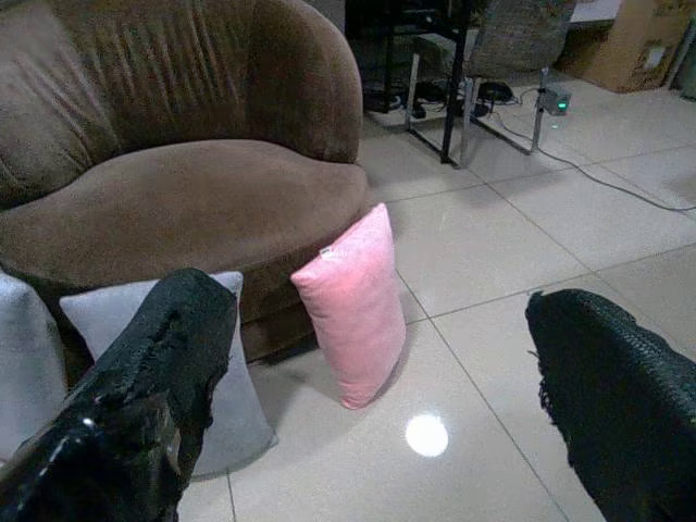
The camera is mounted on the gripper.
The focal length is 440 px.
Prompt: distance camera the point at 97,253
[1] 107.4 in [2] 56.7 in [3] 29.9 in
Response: 3

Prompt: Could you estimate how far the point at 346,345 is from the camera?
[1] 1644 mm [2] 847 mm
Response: 2

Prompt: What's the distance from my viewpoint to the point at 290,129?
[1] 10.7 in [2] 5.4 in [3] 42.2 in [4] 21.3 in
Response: 3

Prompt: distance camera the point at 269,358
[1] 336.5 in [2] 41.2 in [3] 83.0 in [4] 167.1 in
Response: 2

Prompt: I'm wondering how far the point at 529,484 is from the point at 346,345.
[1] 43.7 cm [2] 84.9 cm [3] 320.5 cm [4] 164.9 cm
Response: 1

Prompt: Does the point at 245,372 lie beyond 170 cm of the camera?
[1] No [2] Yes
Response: 1

